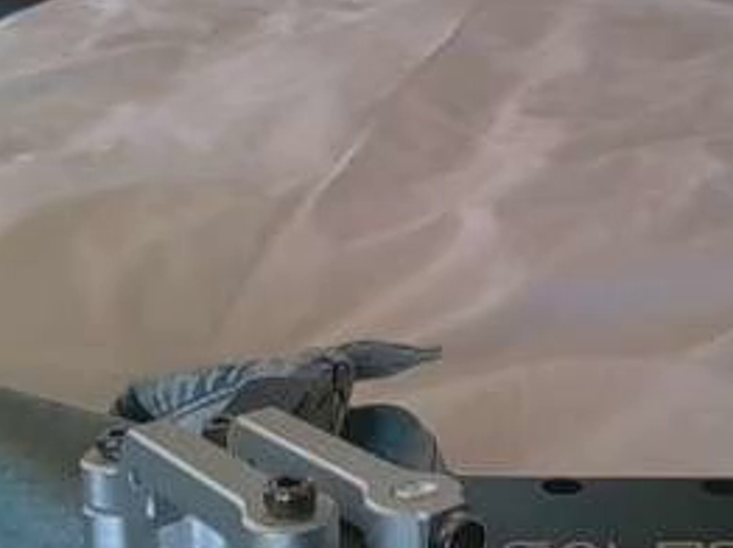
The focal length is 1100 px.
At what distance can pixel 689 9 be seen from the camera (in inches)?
48.33

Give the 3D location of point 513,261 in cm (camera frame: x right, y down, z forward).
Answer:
(8.4, -0.7, 62.6)

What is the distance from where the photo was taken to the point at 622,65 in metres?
1.014

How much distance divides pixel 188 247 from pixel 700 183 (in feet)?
1.118

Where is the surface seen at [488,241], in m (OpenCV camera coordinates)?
(0.072, -0.019, 0.646)

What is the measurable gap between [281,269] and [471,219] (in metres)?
0.116

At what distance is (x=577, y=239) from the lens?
0.647m

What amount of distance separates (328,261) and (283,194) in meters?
0.085

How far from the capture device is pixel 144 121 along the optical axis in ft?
2.866

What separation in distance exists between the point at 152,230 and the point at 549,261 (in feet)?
0.762

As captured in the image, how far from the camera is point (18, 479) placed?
0.400m

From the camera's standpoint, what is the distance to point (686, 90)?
97.6cm

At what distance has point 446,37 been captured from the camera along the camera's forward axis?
1.057 m

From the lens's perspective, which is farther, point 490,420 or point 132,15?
point 132,15

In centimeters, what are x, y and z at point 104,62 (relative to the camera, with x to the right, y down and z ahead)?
(-22.9, -18.9, 100.6)

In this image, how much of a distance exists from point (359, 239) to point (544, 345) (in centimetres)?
14.6

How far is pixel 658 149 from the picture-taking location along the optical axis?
79.7cm

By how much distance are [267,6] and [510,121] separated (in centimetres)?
44.9

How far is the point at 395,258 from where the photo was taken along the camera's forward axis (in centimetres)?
64.7

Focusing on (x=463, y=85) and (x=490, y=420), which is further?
(x=463, y=85)
